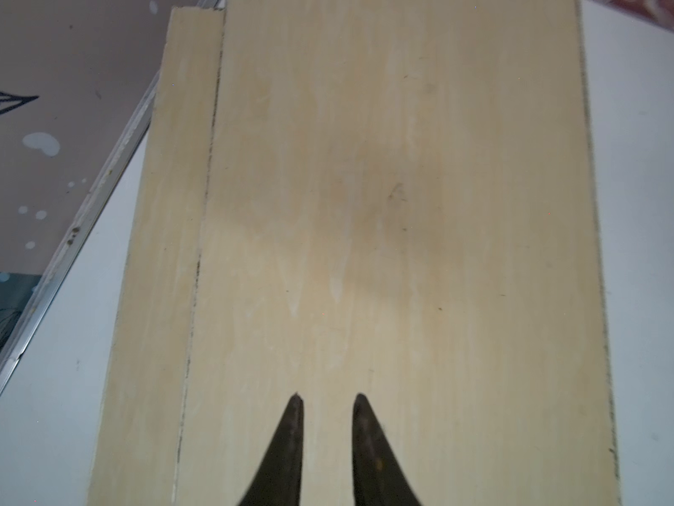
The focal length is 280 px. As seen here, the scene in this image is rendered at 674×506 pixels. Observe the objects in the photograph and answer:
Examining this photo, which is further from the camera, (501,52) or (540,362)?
(501,52)

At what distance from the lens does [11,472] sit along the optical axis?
0.21m

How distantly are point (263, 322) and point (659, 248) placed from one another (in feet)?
1.06

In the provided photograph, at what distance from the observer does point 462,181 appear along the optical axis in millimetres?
224

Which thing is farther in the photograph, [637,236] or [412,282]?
[637,236]

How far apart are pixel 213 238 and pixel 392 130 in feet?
0.54

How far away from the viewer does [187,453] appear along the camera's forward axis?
0.20 meters

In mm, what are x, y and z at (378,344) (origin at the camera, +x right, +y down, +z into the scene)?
(29, 62, 209)

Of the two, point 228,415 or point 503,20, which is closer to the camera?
point 228,415

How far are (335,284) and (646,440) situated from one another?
25.8cm

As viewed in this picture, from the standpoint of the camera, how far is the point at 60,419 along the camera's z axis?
0.714 feet

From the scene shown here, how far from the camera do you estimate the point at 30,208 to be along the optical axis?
0.24 metres

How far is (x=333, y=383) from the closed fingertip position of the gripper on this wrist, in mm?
118

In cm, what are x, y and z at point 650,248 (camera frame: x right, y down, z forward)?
(25.4, -0.4, 24.2)

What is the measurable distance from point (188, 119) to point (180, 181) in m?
0.05

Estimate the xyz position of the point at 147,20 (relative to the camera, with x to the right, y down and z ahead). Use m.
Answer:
(-0.191, -0.219, 0.274)

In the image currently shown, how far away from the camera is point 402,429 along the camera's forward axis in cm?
20.4

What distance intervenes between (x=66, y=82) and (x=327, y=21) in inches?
9.00

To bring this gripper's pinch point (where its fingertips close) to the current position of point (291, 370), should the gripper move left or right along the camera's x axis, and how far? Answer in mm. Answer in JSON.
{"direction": "left", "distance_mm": 30}

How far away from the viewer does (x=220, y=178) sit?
22.4 centimetres

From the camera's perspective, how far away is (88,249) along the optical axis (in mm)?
236

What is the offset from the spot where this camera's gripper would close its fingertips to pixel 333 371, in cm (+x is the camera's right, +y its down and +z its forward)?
(0.1, 3.1, 11.1)

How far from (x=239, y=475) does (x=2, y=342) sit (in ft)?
0.90

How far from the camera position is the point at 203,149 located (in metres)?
0.23

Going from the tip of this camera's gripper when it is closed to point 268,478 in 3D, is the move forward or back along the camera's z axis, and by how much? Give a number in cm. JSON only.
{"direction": "back", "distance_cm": 3.3}
